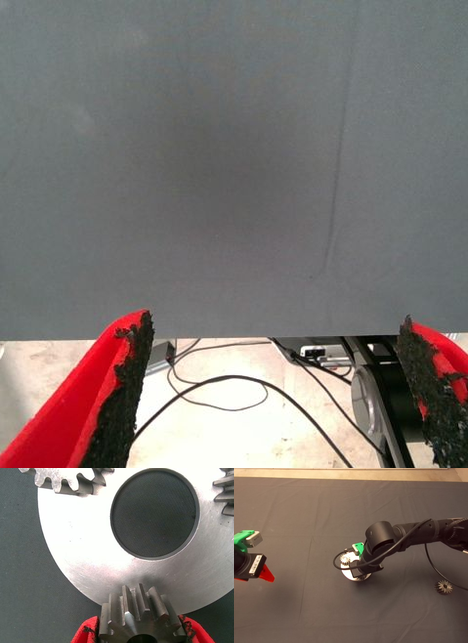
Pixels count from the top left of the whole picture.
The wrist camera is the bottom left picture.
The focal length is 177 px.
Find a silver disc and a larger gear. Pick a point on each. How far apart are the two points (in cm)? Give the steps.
Silver disc: pixel (83, 555), depth ~ 11.6 cm
Larger gear: pixel (139, 637), depth ~ 8.7 cm
Difference in the image plane ~ 5.6 cm
Depth difference = 11.6 - 8.7 = 2.9 cm
Straight-line distance = sqrt(difference in the image plane**2 + depth difference**2) = sqrt(5.6**2 + 2.9**2) = 6.3 cm
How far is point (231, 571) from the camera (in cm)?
11.5
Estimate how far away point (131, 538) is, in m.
0.117
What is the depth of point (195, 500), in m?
0.104
